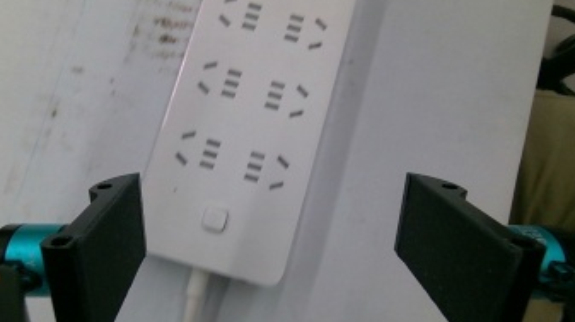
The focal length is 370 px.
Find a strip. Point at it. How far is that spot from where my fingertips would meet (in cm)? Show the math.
Where the fingertips would meet: pixel (270, 217), depth ~ 11.4 cm
Strip: pixel (253, 116), depth ~ 20.6 cm
Forward = object depth - fingertip depth = 20.6 - 11.4 = 9.2 cm
Right of the fingertips ~ -0.2 cm
Down from the fingertips ~ -5.0 cm
Distance = sqrt(forward**2 + right**2 + down**2) = sqrt(9.2**2 + (-0.2)**2 + (-5.0)**2) = 10.5 cm
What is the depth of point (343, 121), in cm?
23.6
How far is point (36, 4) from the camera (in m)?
0.242
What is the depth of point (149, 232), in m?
0.198
